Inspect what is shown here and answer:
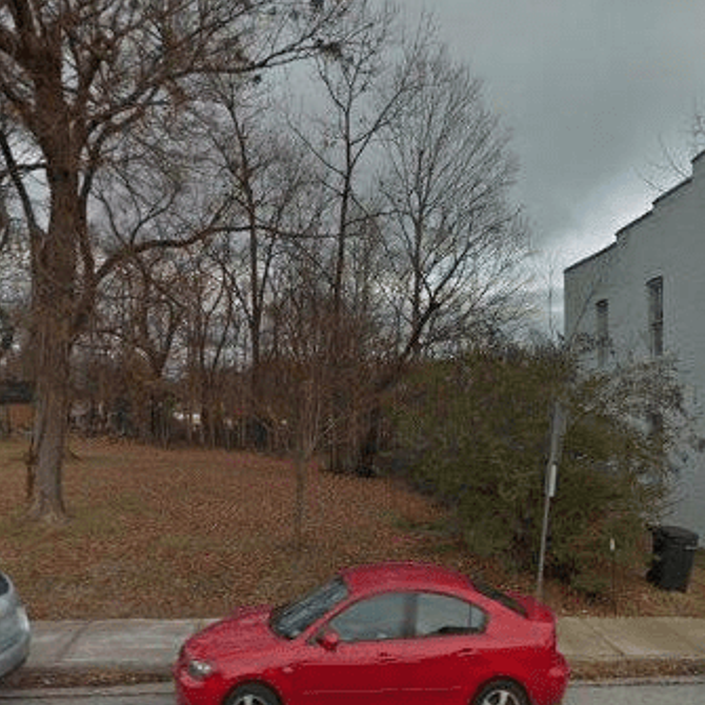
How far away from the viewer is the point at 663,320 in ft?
57.4

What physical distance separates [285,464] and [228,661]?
27.7 metres

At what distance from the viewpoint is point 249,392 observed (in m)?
17.7

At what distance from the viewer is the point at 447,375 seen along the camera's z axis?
11208mm

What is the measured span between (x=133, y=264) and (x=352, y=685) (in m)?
13.7

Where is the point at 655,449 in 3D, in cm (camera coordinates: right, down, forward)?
(443, 143, 1067)

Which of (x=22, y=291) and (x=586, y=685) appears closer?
(x=586, y=685)

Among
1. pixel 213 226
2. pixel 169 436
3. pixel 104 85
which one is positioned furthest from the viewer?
pixel 169 436

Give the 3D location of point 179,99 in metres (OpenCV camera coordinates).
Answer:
(-2.73, -3.97, 12.57)

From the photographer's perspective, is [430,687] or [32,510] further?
[32,510]

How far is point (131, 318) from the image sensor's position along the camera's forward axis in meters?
21.6

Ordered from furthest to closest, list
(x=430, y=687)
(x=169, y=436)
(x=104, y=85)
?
(x=169, y=436) > (x=104, y=85) > (x=430, y=687)

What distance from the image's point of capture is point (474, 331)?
21491 millimetres

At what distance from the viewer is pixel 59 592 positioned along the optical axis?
1020 cm

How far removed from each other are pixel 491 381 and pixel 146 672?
19.7 feet

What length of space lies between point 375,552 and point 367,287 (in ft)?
35.5

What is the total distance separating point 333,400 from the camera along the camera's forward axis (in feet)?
41.3

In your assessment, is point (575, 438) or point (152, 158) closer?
point (575, 438)

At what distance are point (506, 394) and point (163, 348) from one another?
2897 centimetres

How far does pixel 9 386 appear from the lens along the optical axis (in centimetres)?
6907

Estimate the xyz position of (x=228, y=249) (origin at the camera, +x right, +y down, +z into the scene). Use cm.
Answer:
(-427, -348, 2680)

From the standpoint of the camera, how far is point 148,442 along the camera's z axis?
46.8 m

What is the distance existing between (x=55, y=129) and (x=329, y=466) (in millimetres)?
20331
